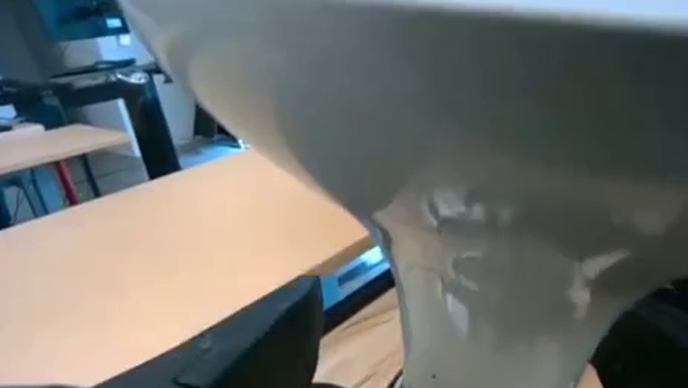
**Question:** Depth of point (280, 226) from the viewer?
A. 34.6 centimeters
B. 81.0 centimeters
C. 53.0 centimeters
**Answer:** B

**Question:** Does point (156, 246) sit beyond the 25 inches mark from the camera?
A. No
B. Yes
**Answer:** B

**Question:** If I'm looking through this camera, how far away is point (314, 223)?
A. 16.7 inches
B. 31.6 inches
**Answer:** B

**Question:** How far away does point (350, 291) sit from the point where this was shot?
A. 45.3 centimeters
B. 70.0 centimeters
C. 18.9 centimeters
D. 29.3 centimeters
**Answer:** B

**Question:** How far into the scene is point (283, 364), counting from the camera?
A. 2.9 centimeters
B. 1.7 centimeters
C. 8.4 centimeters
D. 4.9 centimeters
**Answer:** C

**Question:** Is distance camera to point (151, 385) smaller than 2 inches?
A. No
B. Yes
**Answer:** A

